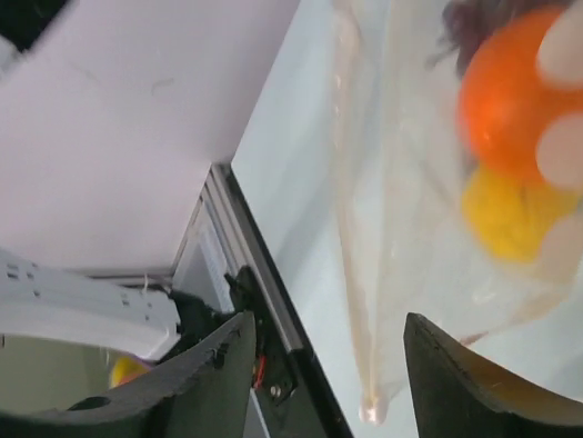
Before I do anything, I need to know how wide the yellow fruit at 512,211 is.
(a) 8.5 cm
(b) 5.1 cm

b

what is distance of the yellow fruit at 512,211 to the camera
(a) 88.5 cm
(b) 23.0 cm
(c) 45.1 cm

b

